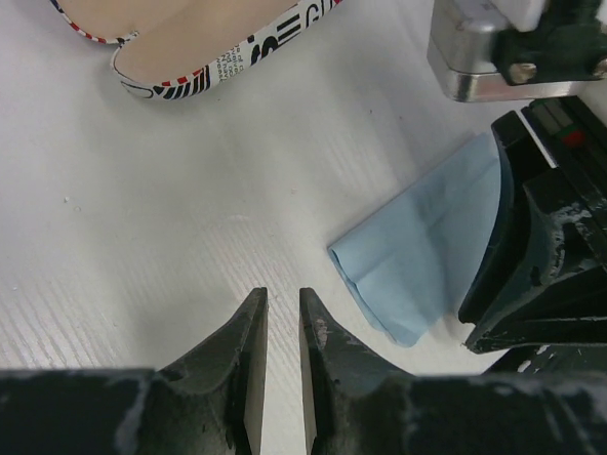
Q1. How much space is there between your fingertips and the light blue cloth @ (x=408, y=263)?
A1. 10.8 centimeters.

